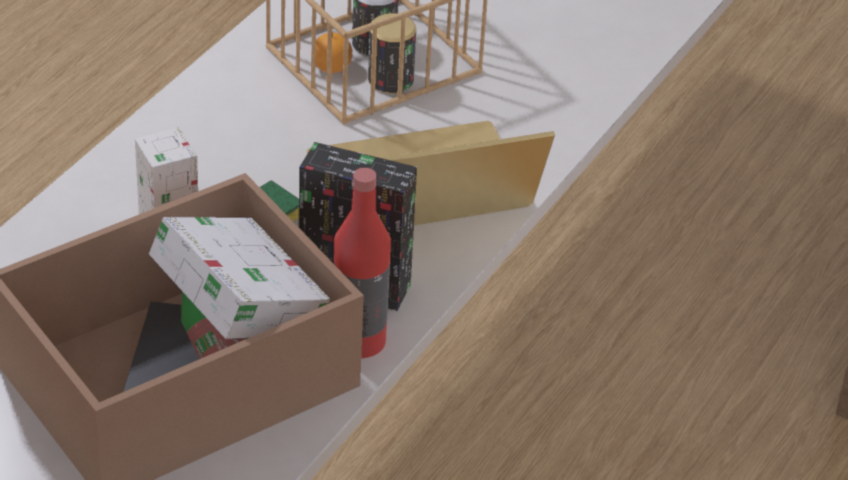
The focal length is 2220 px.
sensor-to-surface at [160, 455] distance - 9.5 feet
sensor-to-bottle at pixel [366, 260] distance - 9.8 feet
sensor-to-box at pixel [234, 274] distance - 9.6 feet
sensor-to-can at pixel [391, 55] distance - 11.5 feet
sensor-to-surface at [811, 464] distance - 13.1 feet
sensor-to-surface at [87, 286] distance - 10.0 feet
